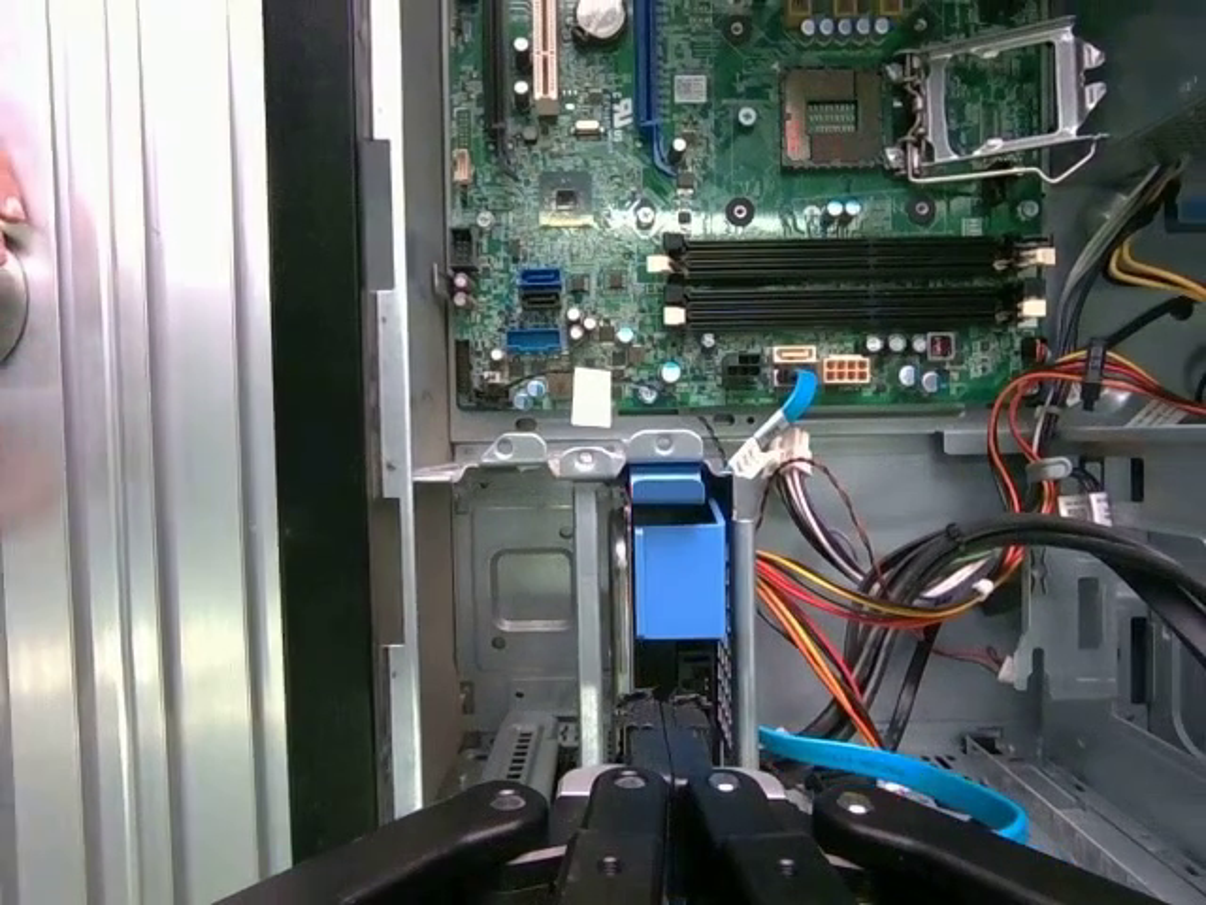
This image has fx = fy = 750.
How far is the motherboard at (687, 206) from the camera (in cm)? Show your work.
Actual span ≈ 24.6 cm
Edges: (451, 206), (1041, 206)
Span in the image = 1041 − 451 = 590 px
Distance = focal length × actual span / span in the image = 750 × 24.6 / 590 = 31.3 cm
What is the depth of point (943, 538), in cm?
27.3
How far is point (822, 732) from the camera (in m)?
0.259
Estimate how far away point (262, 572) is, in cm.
33.7
